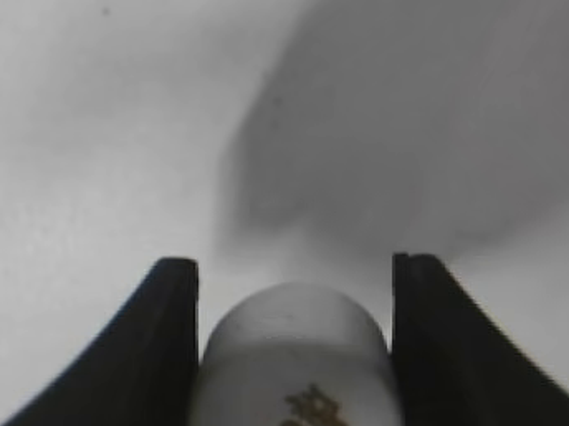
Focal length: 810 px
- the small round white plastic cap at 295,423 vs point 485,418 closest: point 485,418
